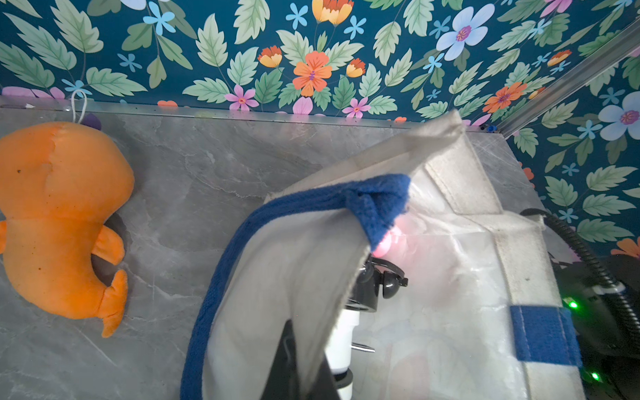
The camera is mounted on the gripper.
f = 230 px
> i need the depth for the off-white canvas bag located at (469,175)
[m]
Around 0.222 m.
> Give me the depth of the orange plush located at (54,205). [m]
Estimated at 0.215 m.
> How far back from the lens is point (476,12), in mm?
399 mm or so.
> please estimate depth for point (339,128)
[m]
I'd say 0.489 m.
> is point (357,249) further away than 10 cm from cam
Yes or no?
no
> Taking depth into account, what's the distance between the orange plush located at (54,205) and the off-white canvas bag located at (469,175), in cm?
Roughly 40.4 cm.
